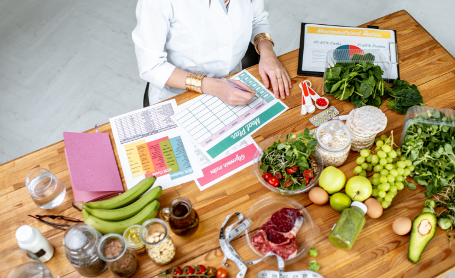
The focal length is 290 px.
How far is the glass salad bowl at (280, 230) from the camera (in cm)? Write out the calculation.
Opposite edges: (245, 232), (316, 232)
True size ≈ 24.0 cm
Size in the image = 316 - 245 = 71 px
Depth = focal length · true size / size in the image = 290 · 24.0 / 71 = 98.0 cm
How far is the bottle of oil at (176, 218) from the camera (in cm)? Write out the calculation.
Opposite edges: (171, 201), (193, 229)
True size ≈ 11.1 cm
Size in the image = √((193 - 171)² + (229 - 201)²) = 36 px
Depth = focal length · true size / size in the image = 290 · 11.1 / 36 = 89.4 cm
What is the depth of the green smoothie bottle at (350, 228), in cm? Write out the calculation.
Opposite edges: (361, 202), (336, 246)
True size ≈ 16.1 cm
Size in the image = √((361 - 336)² + (246 - 202)²) = 51 px
Depth = focal length · true size / size in the image = 290 · 16.1 / 51 = 91.5 cm
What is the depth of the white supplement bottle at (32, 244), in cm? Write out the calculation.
Opposite edges: (16, 230), (53, 254)
True size ≈ 13.8 cm
Size in the image = √((53 - 16)² + (254 - 230)²) = 44 px
Depth = focal length · true size / size in the image = 290 · 13.8 / 44 = 91.0 cm
